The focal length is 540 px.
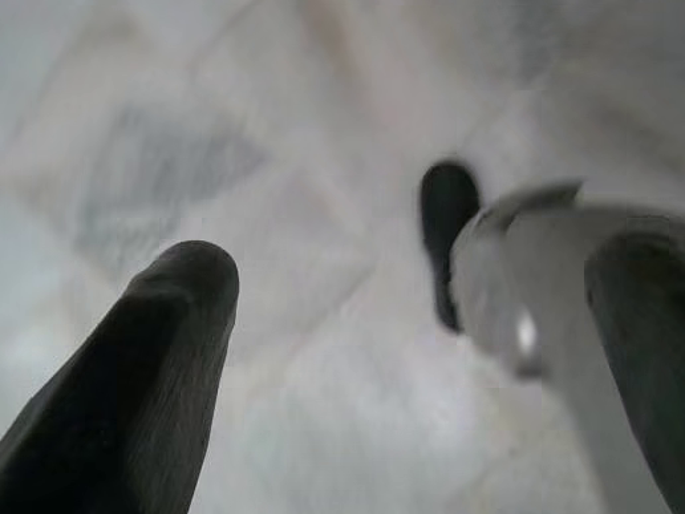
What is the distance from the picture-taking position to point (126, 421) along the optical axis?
6.1 cm

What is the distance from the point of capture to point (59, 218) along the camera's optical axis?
25.21 inches

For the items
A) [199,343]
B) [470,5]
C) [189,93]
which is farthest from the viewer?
[189,93]

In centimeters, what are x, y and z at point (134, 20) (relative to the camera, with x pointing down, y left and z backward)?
(-25.7, 22.5, -59.0)

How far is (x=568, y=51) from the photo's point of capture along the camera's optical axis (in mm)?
534

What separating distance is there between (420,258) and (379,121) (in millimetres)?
154

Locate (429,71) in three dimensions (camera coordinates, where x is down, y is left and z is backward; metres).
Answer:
(-0.195, -0.091, -0.555)

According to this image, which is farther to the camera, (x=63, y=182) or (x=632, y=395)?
(x=63, y=182)

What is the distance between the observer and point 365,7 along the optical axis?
554 mm

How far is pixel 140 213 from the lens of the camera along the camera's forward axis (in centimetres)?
62.5

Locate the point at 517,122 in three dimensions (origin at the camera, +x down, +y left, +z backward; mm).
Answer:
(-141, -183, -552)

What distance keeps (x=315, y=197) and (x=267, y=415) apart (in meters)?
0.26

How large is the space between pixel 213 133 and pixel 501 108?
0.31 meters

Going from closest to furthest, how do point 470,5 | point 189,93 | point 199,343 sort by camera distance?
point 199,343 → point 470,5 → point 189,93

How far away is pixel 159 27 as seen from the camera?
587 mm

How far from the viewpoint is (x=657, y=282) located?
8.0 cm

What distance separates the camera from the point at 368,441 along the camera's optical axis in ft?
2.07

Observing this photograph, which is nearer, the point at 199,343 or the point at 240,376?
the point at 199,343

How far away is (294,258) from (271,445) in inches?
8.89

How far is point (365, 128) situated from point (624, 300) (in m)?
0.51

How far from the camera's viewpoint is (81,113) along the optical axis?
61.5 cm

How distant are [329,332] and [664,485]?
0.55 m
